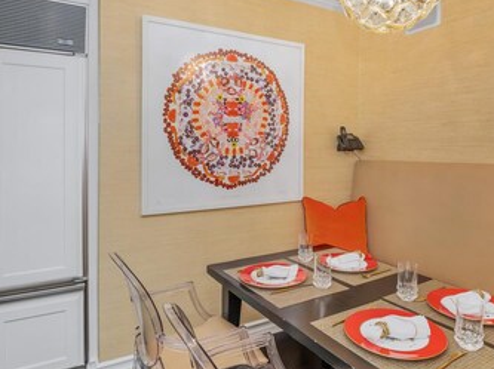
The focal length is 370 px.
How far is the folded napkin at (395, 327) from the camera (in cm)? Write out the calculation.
Endpoints: (360, 326), (430, 330)
True size ≈ 23.3 cm
Apparent size = √((430 - 360)² + (330 - 326)²) = 70 px
Distance from the camera = focal length × true size / apparent size = 370 × 23.3 / 70 = 123.2 cm
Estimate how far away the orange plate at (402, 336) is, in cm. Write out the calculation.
Endpoints: (343, 325), (448, 342)
True size ≈ 34.1 cm
Apparent size = √((448 - 343)² + (342 - 325)²) = 106 px
Distance from the camera = focal length × true size / apparent size = 370 × 34.1 / 106 = 119.0 cm
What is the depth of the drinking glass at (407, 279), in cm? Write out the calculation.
Endpoints: (408, 261), (407, 302)
True size ≈ 16.8 cm
Apparent size = √((408 - 407)² + (302 - 261)²) = 41 px
Distance from the camera = focal length × true size / apparent size = 370 × 16.8 / 41 = 151.6 cm
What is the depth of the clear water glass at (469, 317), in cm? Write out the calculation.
Endpoints: (470, 291), (468, 351)
True size ≈ 19.2 cm
Apparent size = √((470 - 468)² + (351 - 291)²) = 60 px
Distance from the camera = focal length × true size / apparent size = 370 × 19.2 / 60 = 118.4 cm
